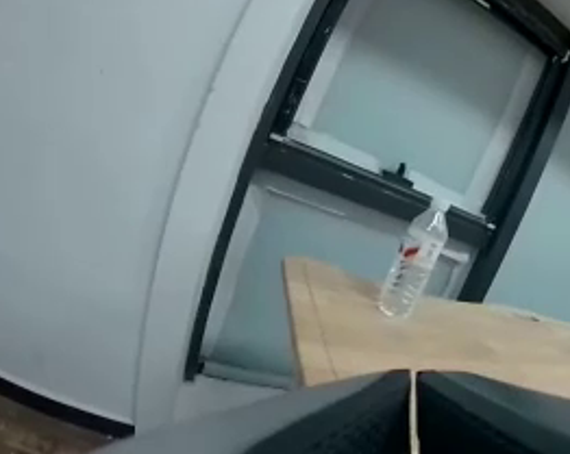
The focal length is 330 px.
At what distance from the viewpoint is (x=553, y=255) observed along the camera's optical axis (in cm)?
114.7

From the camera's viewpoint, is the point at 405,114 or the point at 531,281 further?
the point at 531,281

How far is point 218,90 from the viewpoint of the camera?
0.634m

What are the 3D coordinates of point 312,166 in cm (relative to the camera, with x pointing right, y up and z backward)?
(7.5, 17.9, -97.1)

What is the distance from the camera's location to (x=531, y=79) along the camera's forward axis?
931 mm

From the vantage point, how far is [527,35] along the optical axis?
844 millimetres

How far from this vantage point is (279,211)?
1068mm

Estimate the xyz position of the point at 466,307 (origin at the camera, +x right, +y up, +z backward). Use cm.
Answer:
(42.4, -20.4, -69.7)

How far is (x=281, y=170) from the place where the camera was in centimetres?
97.7

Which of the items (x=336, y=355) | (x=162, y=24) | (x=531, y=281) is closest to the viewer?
(x=336, y=355)

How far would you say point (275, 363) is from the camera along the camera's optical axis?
49.42 inches

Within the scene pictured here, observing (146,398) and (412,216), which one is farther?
(412,216)

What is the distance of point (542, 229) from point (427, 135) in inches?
27.81

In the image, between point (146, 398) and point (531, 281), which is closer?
point (146, 398)

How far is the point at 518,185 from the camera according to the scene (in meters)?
0.970

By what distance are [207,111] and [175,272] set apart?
33.9 centimetres

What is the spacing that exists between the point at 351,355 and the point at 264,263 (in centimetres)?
73.2

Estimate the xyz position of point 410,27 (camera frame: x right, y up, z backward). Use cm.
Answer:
(35.9, 65.3, -89.9)

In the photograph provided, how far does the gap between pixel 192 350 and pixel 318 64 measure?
3.348ft

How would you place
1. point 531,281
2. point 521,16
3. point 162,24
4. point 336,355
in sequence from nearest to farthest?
1. point 336,355
2. point 162,24
3. point 521,16
4. point 531,281

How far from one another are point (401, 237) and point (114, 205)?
0.856 meters

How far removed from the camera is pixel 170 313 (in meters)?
0.771

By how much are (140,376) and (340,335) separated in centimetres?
62.7
